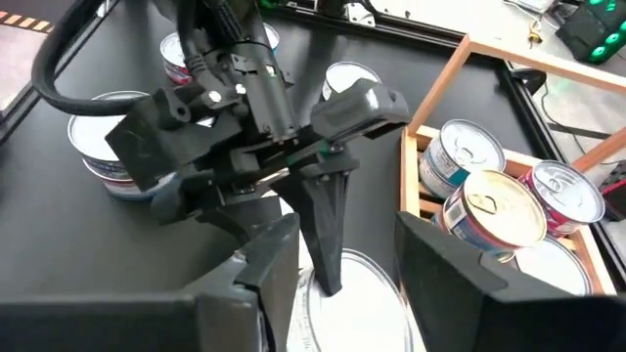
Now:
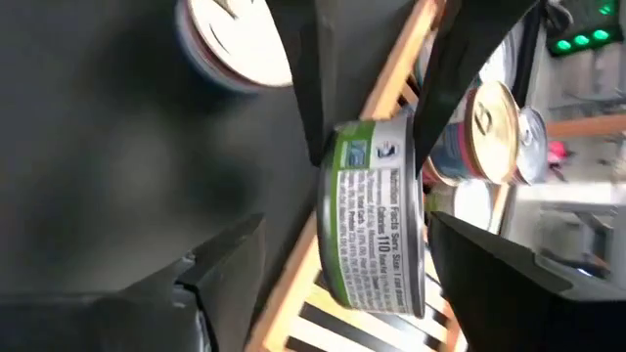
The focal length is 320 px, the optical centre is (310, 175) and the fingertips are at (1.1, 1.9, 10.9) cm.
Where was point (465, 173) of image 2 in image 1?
[501, 250]
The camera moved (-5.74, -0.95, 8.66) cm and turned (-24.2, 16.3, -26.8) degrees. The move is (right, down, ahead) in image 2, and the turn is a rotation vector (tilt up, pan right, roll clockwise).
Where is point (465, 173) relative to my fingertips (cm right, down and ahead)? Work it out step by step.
Match in image 1: (501, 250)
Lens distortion: small
Without the rotation = (501, 250) rotated by (24.2, -16.3, 26.8) degrees = (373, 164)
Shift in x = 373 - 465 = -92 px
Pixels from centre = 373 - 310 = 63 px
Depth = (focal length * move right - pixels from centre * move ahead) / shift = (320 * (-5.74) - 63 * 8.66) / (-92) = (-1836.8 - 545.58) / (-92) = -2382.38 / (-92) = 25.9 cm
Right of the camera = (x - centre x) * depth / focal length = (465 - 310) * 25.9 / 320 = 12.5 cm
Down from the camera = (y - centre y) * depth / focal length = (173 - 175) * 25.9 / 320 = -0.2 cm
From the fingertips = (right, down, depth) - fingertips = (12.5, -0.2, 25.9) - (1.1, 1.9, 10.9) = (11.4, -2.1, 15.0) cm
Between the fingers? no
